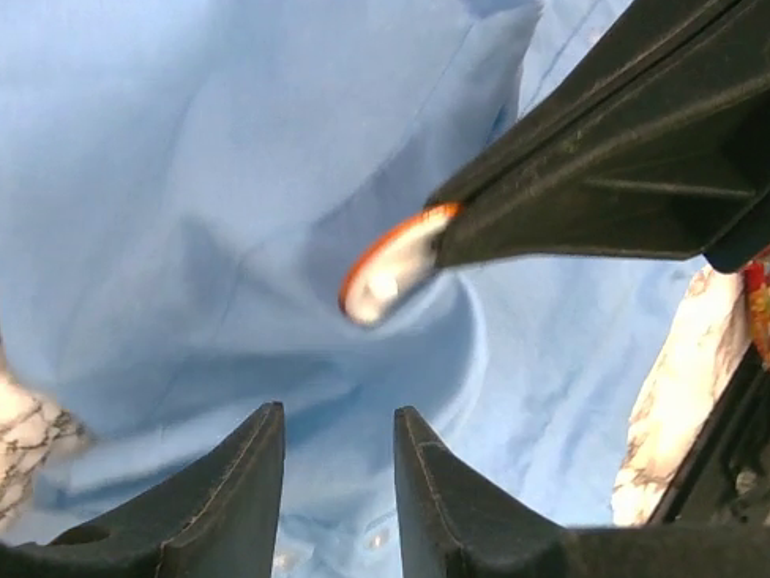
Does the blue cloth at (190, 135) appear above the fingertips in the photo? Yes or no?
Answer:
Yes.
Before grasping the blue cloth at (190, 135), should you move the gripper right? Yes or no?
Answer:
no
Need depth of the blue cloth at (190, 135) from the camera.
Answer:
About 24.9 centimeters.
